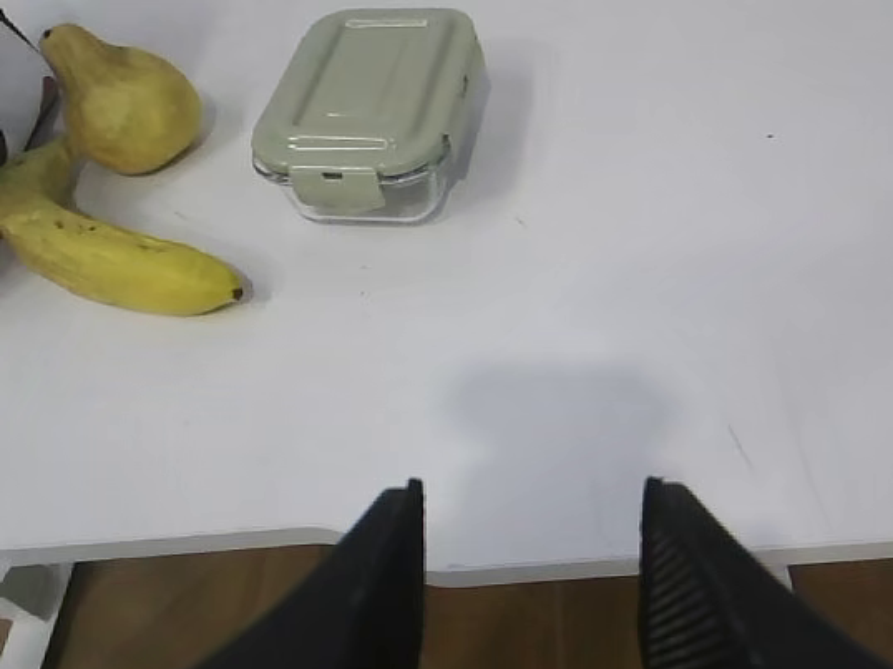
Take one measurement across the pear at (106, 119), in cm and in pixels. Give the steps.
Real span ≈ 6.5 cm
Edge pixels: (92, 159), (133, 48)
Span in the image = √((133 − 92)² + (159 − 48)²) = 118 px
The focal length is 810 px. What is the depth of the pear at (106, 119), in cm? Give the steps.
Depth = focal length × real span / span in the image = 810 × 6.5 / 118 = 44.6 cm
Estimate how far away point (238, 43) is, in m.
0.55
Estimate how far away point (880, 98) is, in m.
0.46
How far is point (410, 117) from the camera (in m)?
0.39
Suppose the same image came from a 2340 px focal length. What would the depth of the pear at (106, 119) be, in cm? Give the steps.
Depth = focal length × real span / span in the image = 2340 × 6.5 / 118 = 128.9 cm
